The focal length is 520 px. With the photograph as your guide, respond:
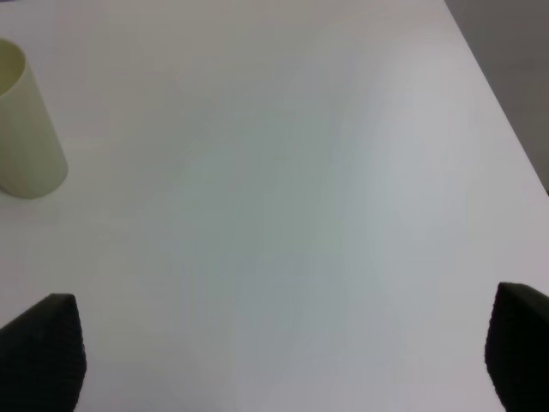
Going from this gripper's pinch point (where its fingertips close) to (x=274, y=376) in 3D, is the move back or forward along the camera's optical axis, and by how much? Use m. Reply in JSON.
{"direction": "forward", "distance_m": 0.235}

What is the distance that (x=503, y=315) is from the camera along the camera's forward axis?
103 mm

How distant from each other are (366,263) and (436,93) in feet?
0.735

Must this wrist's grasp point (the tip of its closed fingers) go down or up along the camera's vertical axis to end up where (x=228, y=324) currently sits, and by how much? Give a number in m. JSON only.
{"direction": "down", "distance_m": 0.055}

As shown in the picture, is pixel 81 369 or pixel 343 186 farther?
pixel 343 186

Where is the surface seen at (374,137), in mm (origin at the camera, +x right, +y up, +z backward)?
(93, 65, -498)

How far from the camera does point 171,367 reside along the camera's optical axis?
357 millimetres

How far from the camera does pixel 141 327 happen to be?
374 mm

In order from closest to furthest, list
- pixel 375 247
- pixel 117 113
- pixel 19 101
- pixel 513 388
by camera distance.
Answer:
pixel 513 388
pixel 19 101
pixel 375 247
pixel 117 113

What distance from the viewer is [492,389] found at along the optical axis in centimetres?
10.6

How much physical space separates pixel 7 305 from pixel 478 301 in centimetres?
36.3

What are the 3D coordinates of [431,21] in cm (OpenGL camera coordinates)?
(18.0, 21.6, -61.6)

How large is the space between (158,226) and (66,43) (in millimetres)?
271

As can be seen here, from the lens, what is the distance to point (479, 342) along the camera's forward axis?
0.111m

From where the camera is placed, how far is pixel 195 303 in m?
0.386

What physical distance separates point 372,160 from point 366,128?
43 millimetres

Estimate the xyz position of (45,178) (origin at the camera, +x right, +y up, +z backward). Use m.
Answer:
(-0.188, 0.022, -0.428)

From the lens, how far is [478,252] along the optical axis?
422mm

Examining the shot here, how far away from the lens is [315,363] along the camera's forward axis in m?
0.362

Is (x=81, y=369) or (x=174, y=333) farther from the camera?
(x=174, y=333)

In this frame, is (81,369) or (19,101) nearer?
(81,369)

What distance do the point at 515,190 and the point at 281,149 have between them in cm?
20.9

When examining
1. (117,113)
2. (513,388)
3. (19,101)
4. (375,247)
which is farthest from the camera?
(117,113)

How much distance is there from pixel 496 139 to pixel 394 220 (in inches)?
5.79

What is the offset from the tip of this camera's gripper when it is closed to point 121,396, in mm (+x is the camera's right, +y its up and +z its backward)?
(-104, -95, -225)

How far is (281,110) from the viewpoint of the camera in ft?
1.694

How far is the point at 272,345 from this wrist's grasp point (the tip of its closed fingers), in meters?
0.257
